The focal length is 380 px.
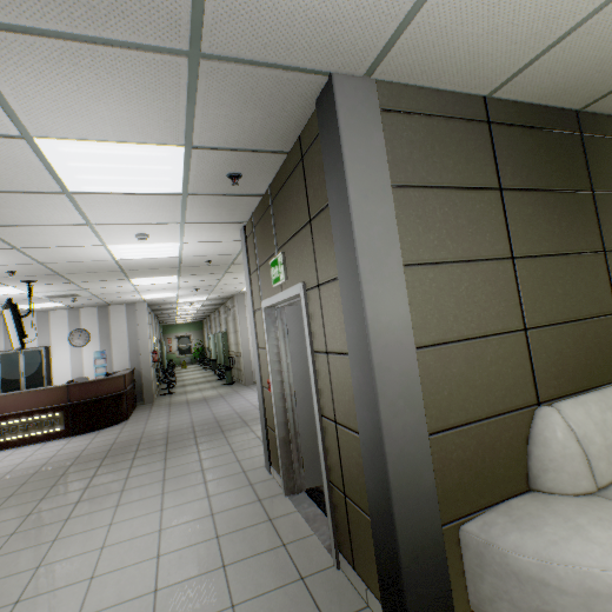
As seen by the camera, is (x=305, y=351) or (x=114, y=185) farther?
(x=305, y=351)

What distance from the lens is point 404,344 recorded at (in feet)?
7.06

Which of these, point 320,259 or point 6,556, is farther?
point 6,556

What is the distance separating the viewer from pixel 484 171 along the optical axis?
2519mm

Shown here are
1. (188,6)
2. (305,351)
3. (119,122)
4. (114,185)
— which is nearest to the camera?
(188,6)

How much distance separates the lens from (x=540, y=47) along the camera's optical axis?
6.87 feet

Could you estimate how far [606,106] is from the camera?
9.40 feet

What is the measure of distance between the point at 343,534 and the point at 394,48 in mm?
3230

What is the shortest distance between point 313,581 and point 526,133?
3.66 meters

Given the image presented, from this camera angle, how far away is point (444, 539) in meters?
2.16

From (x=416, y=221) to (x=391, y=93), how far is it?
85cm

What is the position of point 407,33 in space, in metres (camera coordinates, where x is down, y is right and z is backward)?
(-1.45, 0.55, -1.90)

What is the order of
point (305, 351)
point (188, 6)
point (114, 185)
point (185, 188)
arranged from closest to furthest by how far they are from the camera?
1. point (188, 6)
2. point (114, 185)
3. point (185, 188)
4. point (305, 351)

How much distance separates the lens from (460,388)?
2.29 m

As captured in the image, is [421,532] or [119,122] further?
[119,122]

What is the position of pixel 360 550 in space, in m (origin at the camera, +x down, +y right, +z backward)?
(1.61, 0.37, -2.56)

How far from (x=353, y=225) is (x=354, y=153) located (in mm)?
439

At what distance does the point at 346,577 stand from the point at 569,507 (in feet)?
5.28

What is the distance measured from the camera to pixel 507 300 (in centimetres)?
247

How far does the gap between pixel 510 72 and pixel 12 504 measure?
7.28 metres

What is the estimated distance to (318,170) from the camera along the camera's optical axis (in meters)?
2.58

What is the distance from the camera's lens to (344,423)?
2608 millimetres

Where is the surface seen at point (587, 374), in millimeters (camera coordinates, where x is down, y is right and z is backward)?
(498, 2064, -2656)
